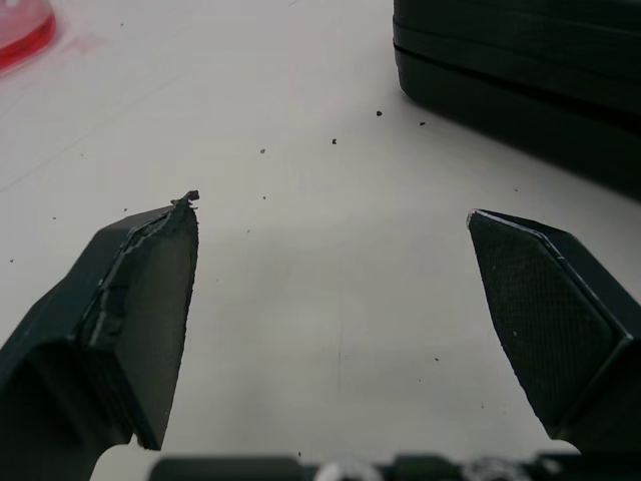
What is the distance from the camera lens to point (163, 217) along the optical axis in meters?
0.080

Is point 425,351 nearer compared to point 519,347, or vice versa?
point 519,347

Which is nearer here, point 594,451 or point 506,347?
point 594,451

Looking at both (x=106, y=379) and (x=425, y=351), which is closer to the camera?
(x=106, y=379)

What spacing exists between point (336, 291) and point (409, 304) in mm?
25

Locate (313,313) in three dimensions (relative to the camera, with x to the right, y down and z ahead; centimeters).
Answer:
(-0.2, 2.5, 12.9)

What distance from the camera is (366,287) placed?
0.432ft

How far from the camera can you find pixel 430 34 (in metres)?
0.167

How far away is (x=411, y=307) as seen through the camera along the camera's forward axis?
0.123 metres

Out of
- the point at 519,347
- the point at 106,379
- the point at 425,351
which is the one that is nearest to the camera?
the point at 106,379

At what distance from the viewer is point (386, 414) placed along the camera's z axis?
0.103 m

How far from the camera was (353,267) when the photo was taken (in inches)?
5.40

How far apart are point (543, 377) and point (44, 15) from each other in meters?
0.494

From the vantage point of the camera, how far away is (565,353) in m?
0.065

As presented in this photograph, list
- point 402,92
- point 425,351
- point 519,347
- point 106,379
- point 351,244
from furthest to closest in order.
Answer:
point 402,92, point 351,244, point 425,351, point 519,347, point 106,379

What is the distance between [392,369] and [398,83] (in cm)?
14.3

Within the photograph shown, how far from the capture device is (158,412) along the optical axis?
0.227 ft

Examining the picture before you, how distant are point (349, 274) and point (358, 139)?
0.070m

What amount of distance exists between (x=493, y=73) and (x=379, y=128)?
0.167 ft

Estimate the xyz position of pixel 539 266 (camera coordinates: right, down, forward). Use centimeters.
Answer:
(4.0, 0.5, 7.2)

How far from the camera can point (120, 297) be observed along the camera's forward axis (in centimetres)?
5.9

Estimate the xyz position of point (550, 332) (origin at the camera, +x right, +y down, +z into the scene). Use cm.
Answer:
(4.1, 1.7, 6.9)

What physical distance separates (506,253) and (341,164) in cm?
9.8
